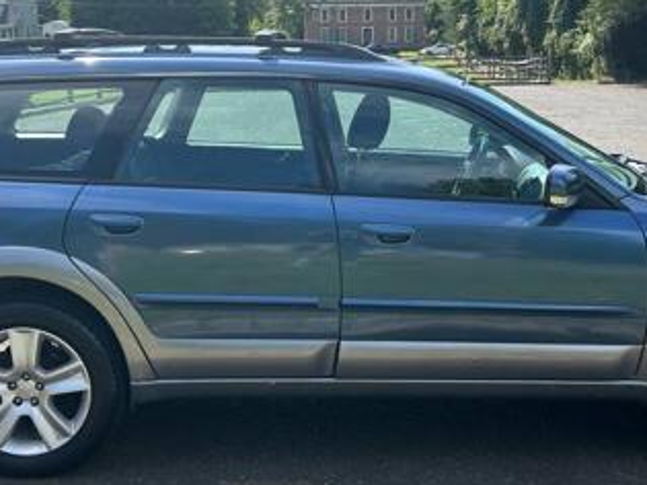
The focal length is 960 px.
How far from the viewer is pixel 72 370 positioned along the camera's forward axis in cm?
390

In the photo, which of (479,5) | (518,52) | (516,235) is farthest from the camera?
(479,5)

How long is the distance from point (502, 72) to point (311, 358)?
42694 mm

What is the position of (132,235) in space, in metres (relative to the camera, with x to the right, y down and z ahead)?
(-0.75, -0.03, 3.81)

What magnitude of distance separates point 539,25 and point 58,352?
50.9 meters

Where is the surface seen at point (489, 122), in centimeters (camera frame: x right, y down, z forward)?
(70, -51, 398)

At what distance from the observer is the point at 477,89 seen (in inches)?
167

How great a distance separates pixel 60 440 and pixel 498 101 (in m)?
2.33

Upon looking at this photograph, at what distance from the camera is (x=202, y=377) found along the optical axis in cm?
393

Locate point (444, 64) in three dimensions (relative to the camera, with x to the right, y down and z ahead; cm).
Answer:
(647, -948, 5044)

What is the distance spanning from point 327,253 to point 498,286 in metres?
0.69

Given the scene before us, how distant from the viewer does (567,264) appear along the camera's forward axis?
3.77 m

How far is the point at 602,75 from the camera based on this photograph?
41.7 meters

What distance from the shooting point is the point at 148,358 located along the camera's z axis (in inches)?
154

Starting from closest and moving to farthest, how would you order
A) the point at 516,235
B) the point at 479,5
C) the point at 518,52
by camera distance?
the point at 516,235 < the point at 518,52 < the point at 479,5

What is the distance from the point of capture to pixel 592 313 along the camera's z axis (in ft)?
12.5

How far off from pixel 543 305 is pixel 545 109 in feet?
70.7

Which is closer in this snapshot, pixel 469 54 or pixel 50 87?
pixel 50 87

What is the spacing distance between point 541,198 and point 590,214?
0.68 ft

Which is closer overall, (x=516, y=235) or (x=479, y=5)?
(x=516, y=235)

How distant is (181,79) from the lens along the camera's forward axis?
406 centimetres

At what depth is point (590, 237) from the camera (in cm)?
377
